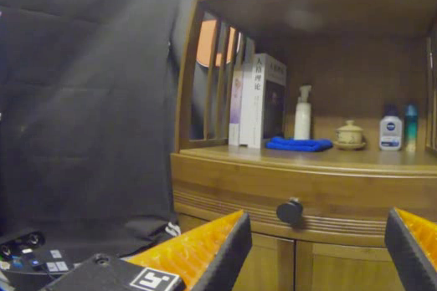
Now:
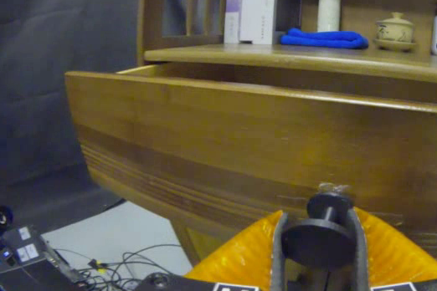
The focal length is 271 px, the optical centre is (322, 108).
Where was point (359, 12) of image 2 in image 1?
[325, 120]
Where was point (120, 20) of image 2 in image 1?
[140, 104]
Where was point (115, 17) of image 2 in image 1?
[136, 101]
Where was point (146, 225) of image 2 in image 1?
hidden
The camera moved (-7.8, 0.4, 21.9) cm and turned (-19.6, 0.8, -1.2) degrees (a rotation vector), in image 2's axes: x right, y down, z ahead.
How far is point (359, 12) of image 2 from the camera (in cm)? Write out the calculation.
Match in image 1: (325, 120)
Lens distortion: too large to triangulate
Depth ~ 54.3 cm
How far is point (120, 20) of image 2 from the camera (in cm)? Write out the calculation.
Match in image 1: (140, 104)
Lens distortion: too large to triangulate
Depth ~ 82.5 cm
